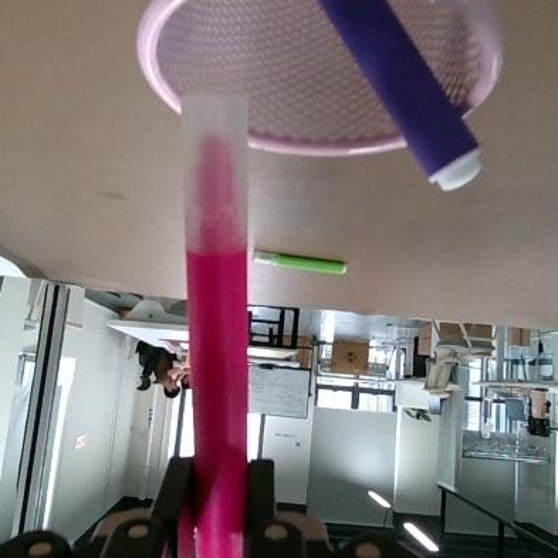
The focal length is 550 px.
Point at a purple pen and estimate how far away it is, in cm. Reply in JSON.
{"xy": [391, 71], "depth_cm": 13.6}
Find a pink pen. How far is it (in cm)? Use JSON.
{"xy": [216, 304], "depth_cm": 12.9}
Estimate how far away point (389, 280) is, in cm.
85.1
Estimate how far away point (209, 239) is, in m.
0.12
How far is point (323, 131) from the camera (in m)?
0.18
